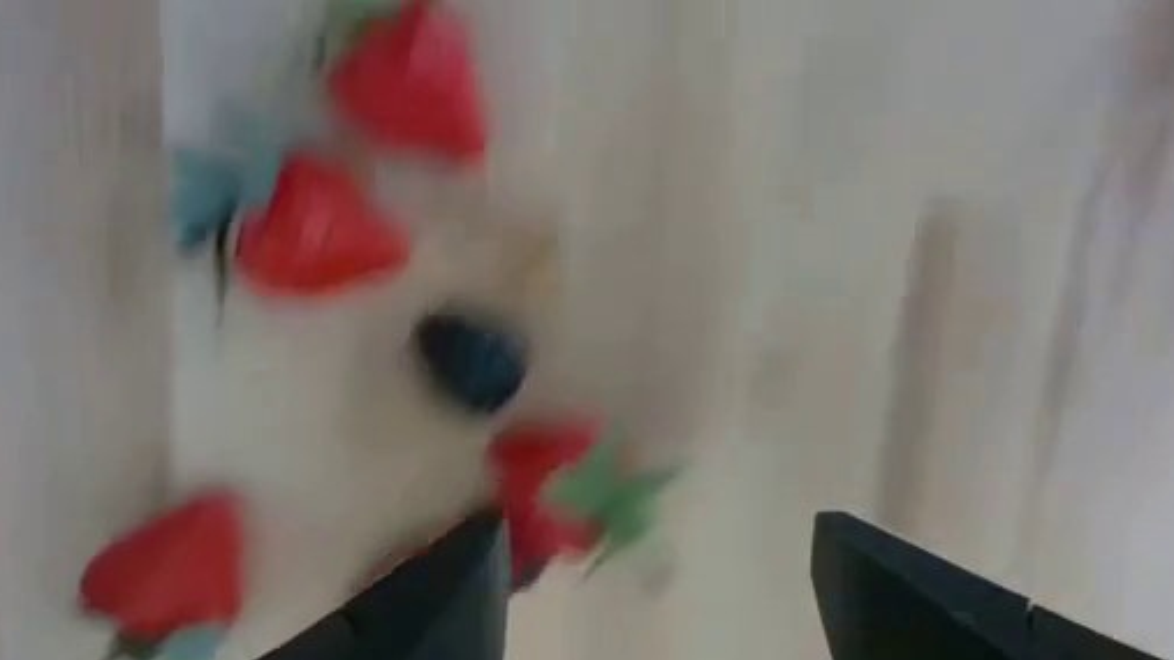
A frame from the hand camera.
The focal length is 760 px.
<question>Not the length, the width: how wide is the dark berry near (471, 360), in inches? Answer in a sentence.</question>
<answer>I'd put it at 1.2 inches.</answer>
<question>depth of the dark berry near (471, 360)
In inches, please. Tell me briefly.</question>
<answer>7.2 inches from the camera.</answer>
